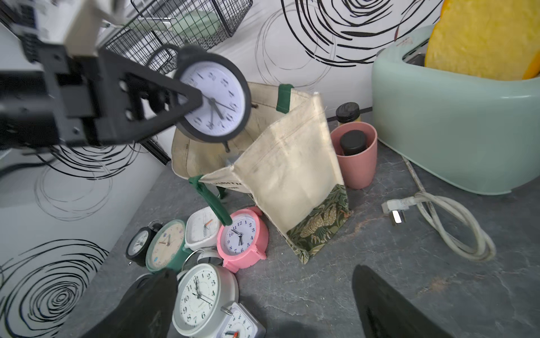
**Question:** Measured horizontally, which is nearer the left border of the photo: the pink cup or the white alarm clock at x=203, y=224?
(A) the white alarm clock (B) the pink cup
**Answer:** A

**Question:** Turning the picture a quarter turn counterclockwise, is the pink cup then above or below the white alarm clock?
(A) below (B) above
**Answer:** B

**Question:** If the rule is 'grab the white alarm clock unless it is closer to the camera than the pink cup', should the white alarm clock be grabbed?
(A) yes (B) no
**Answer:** A

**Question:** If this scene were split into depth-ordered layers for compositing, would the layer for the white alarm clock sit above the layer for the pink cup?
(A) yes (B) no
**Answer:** B

